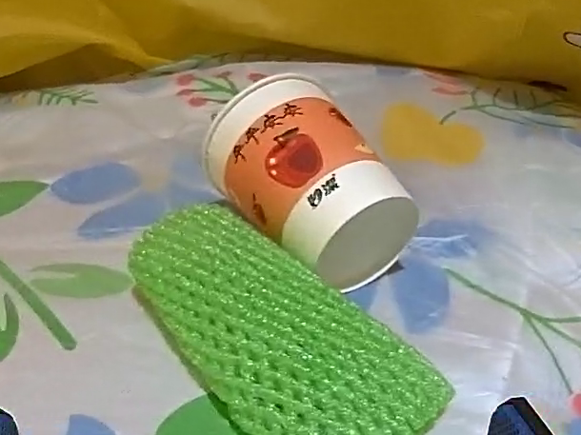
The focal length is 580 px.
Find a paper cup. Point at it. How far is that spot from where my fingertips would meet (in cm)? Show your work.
Where the fingertips would meet: at (252, 402), depth ≈ 13.1 cm
Paper cup: at (285, 153), depth ≈ 22.8 cm
Ahead = object depth − fingertip depth = 22.8 − 13.1 = 9.7 cm
Right of the fingertips ≈ 1.3 cm
Down from the fingertips ≈ -7.4 cm
Straight-line distance = √(ahead² + right² + down²) = √(9.7² + 1.3² + (-7.4)²) = 12.3 cm
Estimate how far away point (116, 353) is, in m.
0.21
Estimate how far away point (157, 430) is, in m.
0.19
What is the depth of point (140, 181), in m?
0.29
